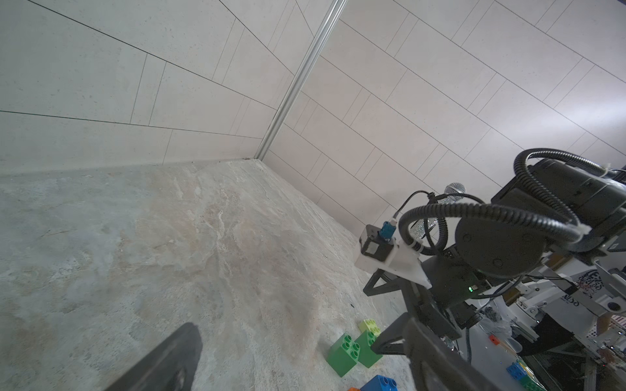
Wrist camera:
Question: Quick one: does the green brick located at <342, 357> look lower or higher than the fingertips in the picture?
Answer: lower

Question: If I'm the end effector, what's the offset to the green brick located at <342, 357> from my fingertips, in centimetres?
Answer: right by 5.3 centimetres, down by 25.2 centimetres, forward by 12.8 centimetres

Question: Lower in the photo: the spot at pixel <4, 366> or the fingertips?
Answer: the spot at pixel <4, 366>

